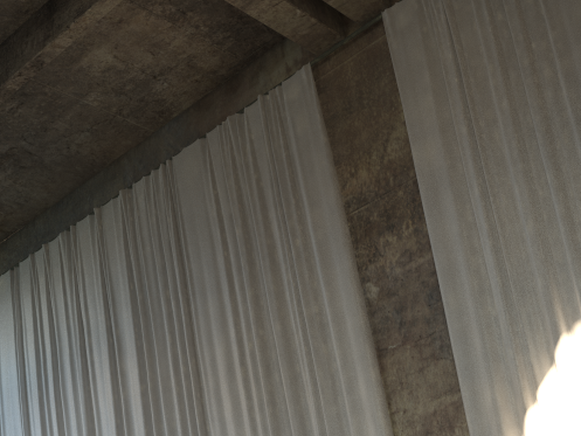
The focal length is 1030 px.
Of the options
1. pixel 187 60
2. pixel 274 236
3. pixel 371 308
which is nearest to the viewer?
pixel 371 308

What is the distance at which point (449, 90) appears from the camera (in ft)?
36.2

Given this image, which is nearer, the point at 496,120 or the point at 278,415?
the point at 496,120

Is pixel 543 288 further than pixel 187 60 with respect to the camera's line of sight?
No

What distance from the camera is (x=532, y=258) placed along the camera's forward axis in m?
9.76

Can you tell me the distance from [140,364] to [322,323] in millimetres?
3065

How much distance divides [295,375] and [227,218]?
2402 millimetres

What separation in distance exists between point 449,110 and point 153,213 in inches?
182

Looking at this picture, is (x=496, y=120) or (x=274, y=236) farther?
(x=274, y=236)

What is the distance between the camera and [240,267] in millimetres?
12573

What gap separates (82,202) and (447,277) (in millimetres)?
6822

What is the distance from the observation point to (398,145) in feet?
37.9

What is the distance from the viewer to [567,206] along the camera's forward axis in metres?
9.69

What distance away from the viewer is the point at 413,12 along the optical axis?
11688 millimetres

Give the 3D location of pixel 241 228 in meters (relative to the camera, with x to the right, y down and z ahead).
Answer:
(-0.59, 0.14, 12.66)

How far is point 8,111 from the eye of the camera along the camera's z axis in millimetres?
13769

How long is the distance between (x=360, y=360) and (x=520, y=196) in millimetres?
2421

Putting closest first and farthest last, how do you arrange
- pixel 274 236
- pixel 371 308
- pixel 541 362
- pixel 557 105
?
pixel 541 362 < pixel 557 105 < pixel 371 308 < pixel 274 236

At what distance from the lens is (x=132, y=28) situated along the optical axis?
41.8ft

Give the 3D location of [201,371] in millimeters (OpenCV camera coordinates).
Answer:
(-1092, 1859, 12535)

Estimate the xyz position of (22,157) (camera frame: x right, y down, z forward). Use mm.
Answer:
(-3642, -785, 14691)

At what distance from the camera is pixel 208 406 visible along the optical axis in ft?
40.3

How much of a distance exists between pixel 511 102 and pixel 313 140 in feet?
8.58
